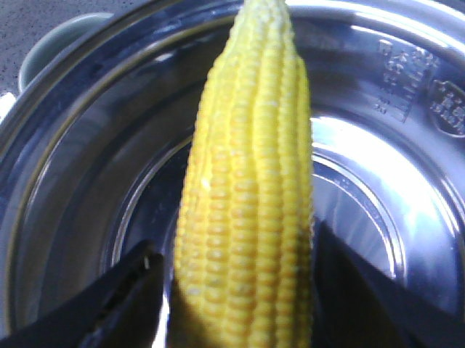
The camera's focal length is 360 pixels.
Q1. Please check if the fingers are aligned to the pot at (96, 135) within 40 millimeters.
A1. No

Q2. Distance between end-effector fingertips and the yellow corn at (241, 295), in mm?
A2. About 31 millimeters

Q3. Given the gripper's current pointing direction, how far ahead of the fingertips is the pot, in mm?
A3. About 75 millimeters

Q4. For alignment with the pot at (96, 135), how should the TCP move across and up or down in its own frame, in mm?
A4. 70 millimeters left / 22 millimeters up

